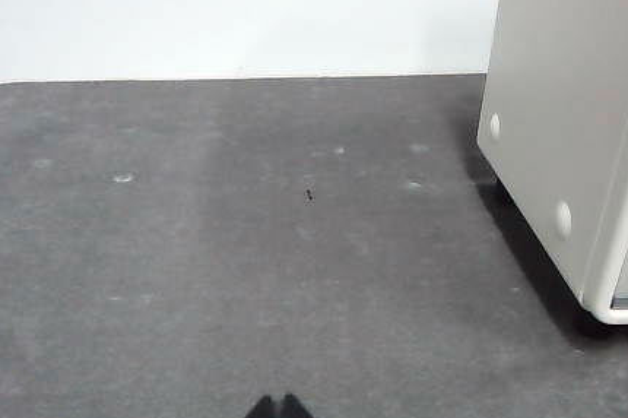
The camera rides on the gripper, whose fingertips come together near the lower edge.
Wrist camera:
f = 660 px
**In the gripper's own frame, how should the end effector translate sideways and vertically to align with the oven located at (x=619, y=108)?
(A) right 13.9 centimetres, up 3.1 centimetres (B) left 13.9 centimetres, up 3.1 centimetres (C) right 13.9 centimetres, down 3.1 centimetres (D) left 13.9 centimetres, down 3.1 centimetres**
A

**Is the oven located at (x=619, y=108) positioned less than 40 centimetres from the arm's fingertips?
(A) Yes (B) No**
A

